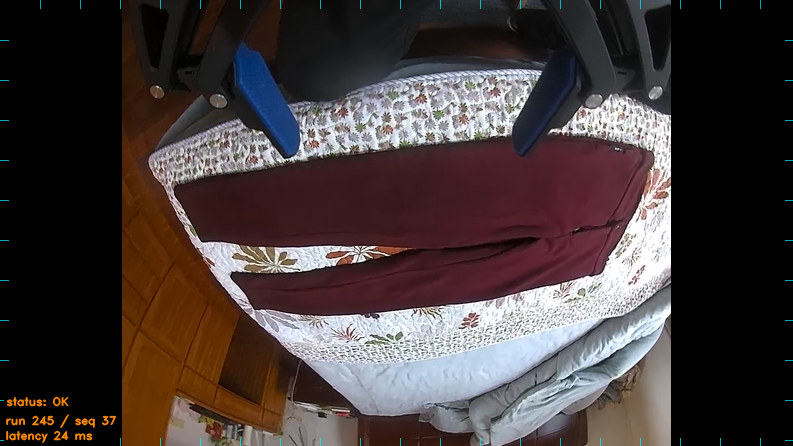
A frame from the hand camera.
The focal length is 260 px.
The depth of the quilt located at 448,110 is 12 inches.
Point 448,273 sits 18 inches from the camera.
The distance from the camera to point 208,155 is 12 inches.
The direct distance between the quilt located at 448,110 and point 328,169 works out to 7 inches.
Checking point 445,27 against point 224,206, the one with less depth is point 224,206.
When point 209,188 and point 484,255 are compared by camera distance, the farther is point 484,255.
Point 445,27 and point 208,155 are 27 inches apart.
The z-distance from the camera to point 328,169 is 13 inches.
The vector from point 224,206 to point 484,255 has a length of 17 inches.
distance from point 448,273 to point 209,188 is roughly 17 inches
